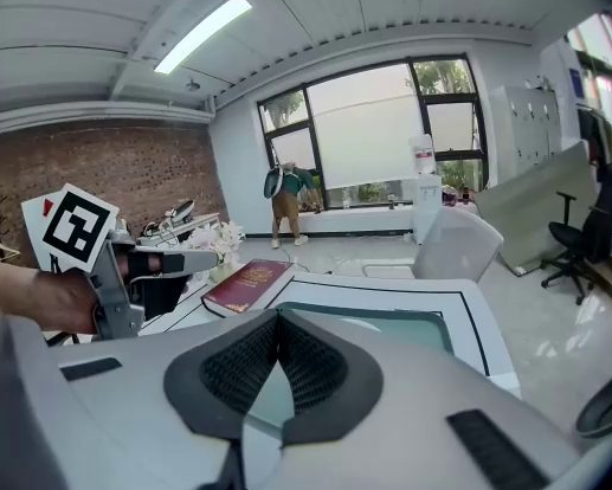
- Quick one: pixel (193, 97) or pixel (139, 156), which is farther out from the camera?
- Pixel (193, 97).
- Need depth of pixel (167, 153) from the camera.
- ~7.4 ft.
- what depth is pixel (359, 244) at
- ~8.5 ft.
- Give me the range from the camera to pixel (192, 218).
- ~8.4 ft.
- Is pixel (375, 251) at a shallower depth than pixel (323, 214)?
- Yep.
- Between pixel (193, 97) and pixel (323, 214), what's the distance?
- ~10.7 ft.
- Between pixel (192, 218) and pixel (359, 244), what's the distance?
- ~8.8 ft.
